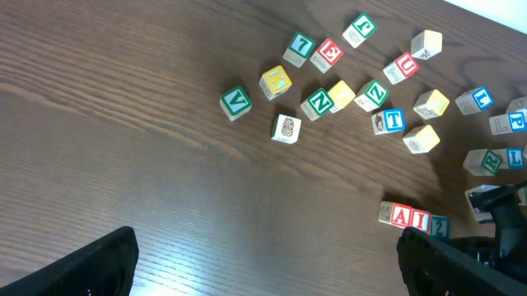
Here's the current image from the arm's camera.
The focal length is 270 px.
Can you estimate how wide the cube near x=235, y=101 actually is? In cm, please. Reply in plain English. 3.7cm wide.
What's the z-distance of the cube near x=235, y=101 from the camera? In cm, please. Reply in plain English. Depth: 33.6cm.
